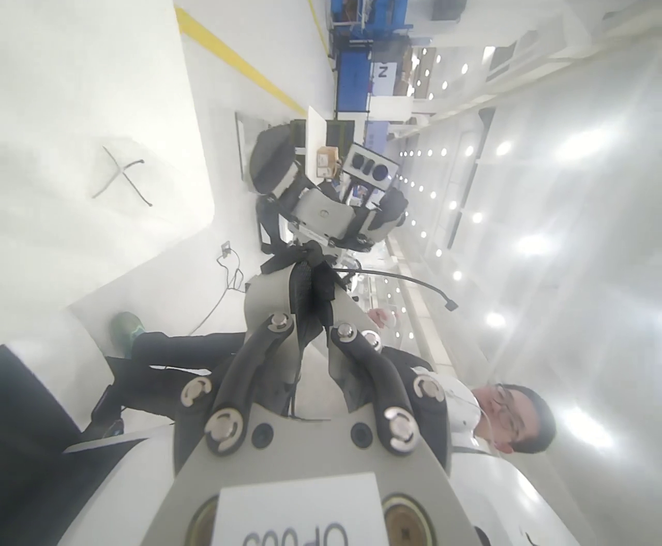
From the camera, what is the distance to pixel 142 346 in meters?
1.034

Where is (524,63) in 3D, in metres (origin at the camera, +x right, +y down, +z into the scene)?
(3.504, -3.531, 3.911)

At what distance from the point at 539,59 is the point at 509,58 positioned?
70.3 cm

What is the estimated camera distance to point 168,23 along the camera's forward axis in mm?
398

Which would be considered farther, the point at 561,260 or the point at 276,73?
the point at 561,260

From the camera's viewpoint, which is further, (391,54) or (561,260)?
(391,54)

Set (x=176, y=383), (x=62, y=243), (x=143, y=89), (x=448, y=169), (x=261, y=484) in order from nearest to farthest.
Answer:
(x=261, y=484)
(x=62, y=243)
(x=143, y=89)
(x=176, y=383)
(x=448, y=169)

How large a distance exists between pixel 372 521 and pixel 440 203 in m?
7.197

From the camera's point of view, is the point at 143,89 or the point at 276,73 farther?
the point at 276,73

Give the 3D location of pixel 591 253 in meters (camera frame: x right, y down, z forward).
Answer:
(3.650, -0.243, 3.079)

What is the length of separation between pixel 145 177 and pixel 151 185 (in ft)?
0.049

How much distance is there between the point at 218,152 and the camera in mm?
1659

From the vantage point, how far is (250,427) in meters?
0.061

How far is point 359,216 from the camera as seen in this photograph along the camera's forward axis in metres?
0.214

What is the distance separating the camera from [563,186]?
345.8 cm

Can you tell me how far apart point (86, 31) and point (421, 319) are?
6.351 metres

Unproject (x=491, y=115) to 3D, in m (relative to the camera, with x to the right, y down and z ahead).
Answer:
(3.663, -3.292, 4.872)

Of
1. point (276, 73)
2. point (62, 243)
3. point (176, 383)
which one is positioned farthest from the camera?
point (276, 73)

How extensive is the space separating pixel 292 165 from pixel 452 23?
20.823ft

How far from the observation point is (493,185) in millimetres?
4652

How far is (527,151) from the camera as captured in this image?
4031 mm

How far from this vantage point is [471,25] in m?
4.092

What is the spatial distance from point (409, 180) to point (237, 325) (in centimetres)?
648.9
